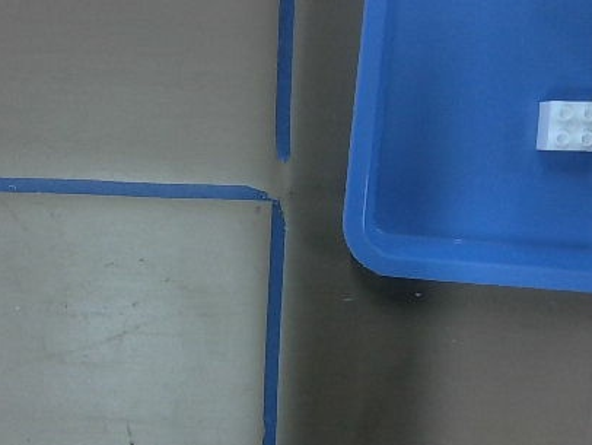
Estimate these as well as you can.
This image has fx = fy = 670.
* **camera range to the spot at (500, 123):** 47.2 centimetres
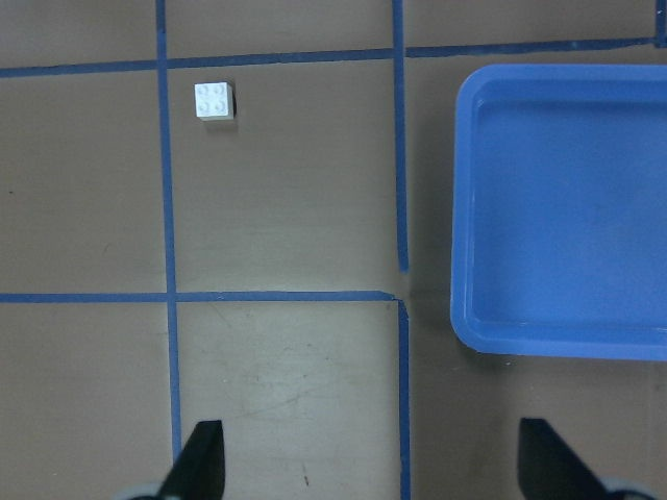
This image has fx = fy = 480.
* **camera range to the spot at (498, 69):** 43.6 centimetres
